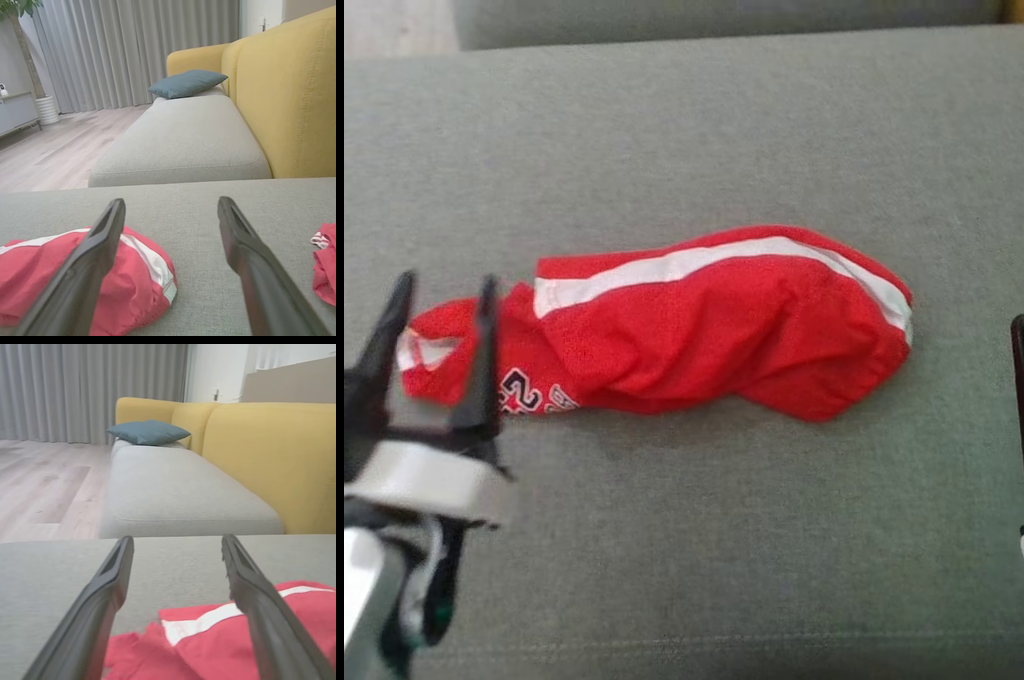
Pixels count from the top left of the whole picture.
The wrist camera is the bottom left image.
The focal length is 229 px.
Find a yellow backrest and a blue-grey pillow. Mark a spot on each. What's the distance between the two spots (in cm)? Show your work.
Yellow backrest: pixel (307, 461), depth ≈ 67.9 cm
Blue-grey pillow: pixel (148, 431), depth ≈ 163.5 cm
Offset in the image plane ≈ 75.4 cm
Depth offset = 163.5 − 67.9 = 95.6 cm
Total distance = √(offset in the image plane² + depth offset²) = √(75.4² + 95.6²) = 121.8 cm
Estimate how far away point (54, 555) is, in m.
0.384
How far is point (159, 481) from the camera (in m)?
0.810
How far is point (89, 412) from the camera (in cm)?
328.2
